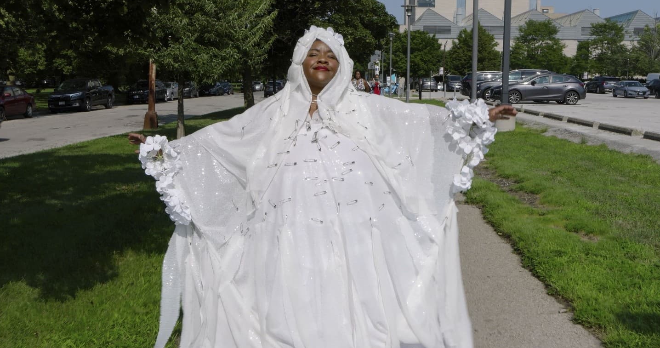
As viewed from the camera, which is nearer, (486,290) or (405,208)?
(405,208)

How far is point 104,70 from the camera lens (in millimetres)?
40118

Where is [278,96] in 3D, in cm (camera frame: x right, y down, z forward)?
(-30, -45, 382)

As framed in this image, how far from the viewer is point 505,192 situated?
8.67m

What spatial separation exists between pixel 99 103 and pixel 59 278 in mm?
30148

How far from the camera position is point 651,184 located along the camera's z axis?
8.47 metres

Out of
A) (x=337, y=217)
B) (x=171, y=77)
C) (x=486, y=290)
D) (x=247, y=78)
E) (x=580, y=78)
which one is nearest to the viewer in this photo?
(x=337, y=217)

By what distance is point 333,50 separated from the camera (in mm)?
3667

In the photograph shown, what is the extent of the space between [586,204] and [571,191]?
0.90 meters

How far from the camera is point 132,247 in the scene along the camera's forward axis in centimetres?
588

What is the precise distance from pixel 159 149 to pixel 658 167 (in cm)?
829

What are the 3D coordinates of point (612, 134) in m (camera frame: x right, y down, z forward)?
(6.21, -0.88, 14.33)

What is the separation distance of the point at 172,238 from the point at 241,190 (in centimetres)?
51

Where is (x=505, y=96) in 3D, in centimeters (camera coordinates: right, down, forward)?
(396, -175, 1474)

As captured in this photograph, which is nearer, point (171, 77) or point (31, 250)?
point (31, 250)

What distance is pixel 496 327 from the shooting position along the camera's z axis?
4196 mm

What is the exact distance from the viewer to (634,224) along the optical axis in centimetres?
625

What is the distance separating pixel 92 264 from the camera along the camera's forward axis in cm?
533

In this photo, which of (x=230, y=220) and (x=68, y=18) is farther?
(x=68, y=18)

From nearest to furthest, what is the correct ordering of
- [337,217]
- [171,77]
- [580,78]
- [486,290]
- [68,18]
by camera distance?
[337,217], [486,290], [68,18], [171,77], [580,78]

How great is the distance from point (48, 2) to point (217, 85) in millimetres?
48545

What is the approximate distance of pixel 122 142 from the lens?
51.9ft

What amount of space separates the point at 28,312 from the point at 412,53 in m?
54.1
